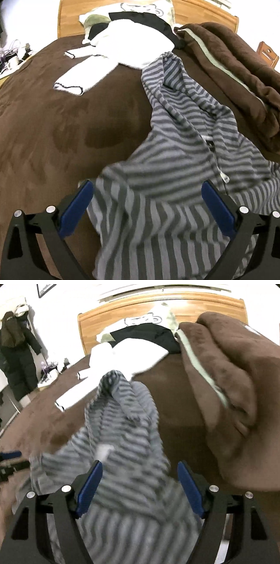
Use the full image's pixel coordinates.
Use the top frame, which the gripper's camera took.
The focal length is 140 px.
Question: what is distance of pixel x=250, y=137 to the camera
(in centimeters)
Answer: 29.6 centimeters

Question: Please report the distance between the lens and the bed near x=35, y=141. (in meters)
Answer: 0.208 meters

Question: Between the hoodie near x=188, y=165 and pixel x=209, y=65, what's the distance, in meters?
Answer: 0.505 meters

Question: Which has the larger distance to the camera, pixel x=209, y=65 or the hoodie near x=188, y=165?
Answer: pixel x=209, y=65

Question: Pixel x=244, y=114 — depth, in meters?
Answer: 0.340 meters

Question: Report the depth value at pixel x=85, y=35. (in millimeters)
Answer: 637 millimeters

